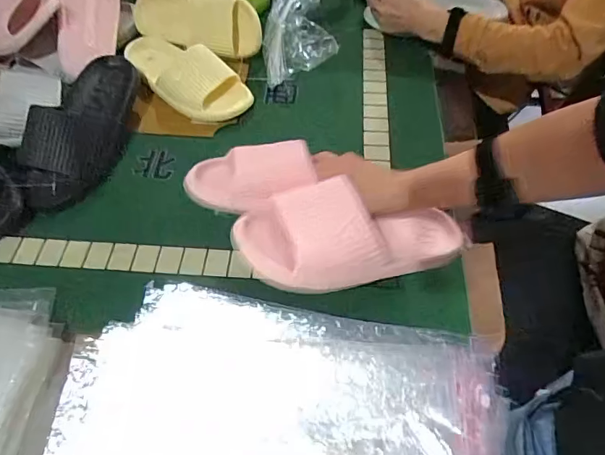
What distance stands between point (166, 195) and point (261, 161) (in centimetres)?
23.1

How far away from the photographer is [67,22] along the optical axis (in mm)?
698

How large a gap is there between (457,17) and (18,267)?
2.651 ft

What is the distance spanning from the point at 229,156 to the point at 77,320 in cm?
26.3

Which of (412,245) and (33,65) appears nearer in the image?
(412,245)

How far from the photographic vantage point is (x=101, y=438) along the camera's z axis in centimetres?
42.0

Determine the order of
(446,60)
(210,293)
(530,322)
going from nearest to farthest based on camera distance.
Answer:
1. (210,293)
2. (446,60)
3. (530,322)

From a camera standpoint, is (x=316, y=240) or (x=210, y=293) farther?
(x=210, y=293)

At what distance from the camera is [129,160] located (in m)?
0.641

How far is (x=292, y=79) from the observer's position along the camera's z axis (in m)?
0.742

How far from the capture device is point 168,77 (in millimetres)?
707

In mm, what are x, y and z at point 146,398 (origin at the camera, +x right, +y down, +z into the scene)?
(-160, 174, 439)

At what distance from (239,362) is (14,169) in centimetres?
41.5

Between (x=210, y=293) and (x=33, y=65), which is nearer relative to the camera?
(x=210, y=293)

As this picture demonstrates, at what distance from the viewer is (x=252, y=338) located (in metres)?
0.472

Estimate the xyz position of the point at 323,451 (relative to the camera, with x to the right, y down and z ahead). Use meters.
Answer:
(0.021, 0.223, 0.428)

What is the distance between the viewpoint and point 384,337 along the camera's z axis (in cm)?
48.2

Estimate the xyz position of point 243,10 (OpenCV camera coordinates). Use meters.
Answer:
(-0.100, -0.366, 0.727)

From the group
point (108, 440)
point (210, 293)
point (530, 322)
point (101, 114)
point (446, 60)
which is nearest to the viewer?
point (108, 440)

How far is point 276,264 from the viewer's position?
407 mm

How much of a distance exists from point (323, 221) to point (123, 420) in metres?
0.281

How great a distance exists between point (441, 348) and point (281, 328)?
0.582 feet

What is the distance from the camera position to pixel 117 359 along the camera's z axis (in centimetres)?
44.6
